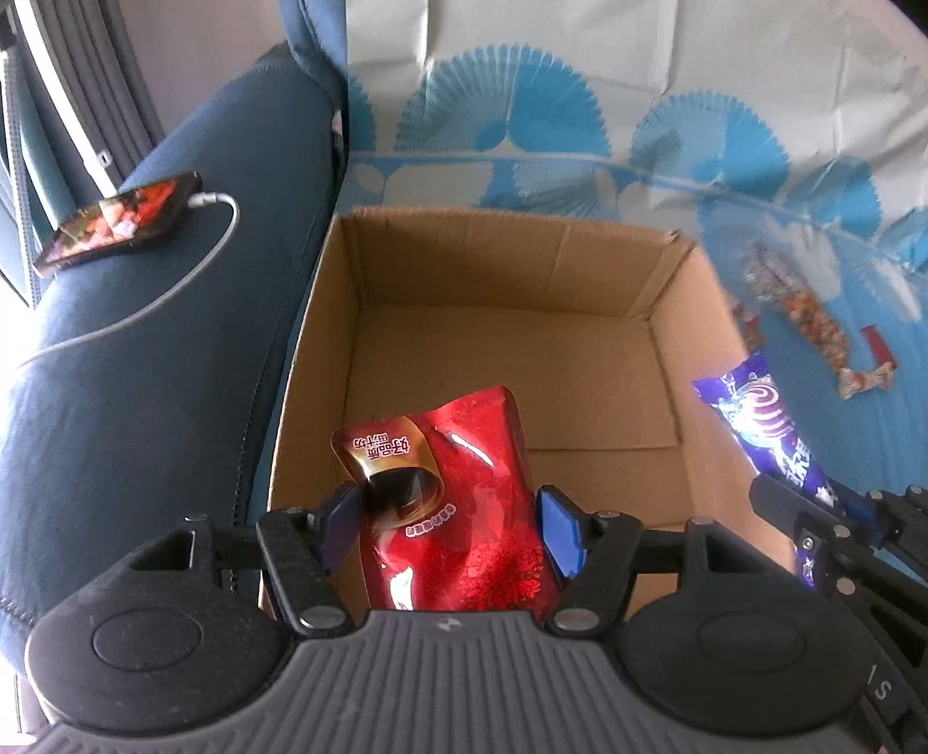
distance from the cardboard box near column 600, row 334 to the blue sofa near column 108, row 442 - 38.2 cm
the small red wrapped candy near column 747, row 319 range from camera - 41.1 cm
